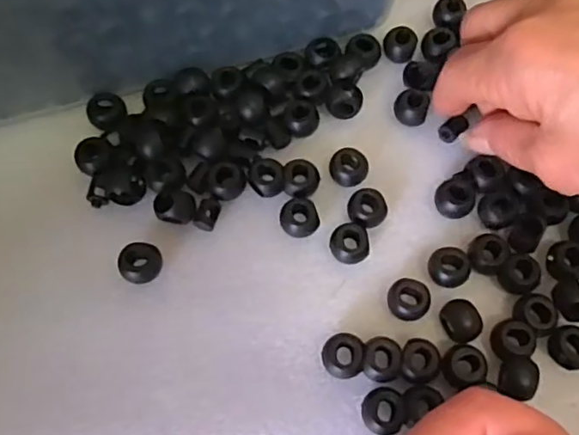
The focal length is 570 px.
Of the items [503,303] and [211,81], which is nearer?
[503,303]

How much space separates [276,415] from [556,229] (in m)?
0.161

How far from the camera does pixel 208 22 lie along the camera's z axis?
279 millimetres

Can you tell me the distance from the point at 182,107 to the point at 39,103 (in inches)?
3.07

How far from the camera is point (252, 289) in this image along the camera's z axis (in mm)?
270

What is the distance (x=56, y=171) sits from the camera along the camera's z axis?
0.982 ft

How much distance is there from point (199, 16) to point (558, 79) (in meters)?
0.164

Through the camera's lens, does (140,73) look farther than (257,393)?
Yes

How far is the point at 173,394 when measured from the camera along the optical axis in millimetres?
253

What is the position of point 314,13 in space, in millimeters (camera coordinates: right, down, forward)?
(13, -103, 289)

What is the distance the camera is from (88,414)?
0.839 feet

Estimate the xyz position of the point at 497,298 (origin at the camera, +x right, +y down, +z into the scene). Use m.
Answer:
(0.098, 0.038, 0.261)

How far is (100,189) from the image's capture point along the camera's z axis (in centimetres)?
29.3

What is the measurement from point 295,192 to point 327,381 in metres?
0.091

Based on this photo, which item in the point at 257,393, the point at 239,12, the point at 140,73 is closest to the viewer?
the point at 257,393

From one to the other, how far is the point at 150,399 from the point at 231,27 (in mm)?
181

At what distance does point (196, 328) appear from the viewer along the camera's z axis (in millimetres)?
264

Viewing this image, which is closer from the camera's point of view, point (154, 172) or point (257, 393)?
point (257, 393)

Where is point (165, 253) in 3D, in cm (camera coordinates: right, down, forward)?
(-5.9, 1.7, 27.6)

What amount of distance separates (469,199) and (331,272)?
75 mm

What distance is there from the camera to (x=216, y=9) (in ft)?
0.888

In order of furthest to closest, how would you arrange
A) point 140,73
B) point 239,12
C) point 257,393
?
point 140,73
point 239,12
point 257,393

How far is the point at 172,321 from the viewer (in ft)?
0.876
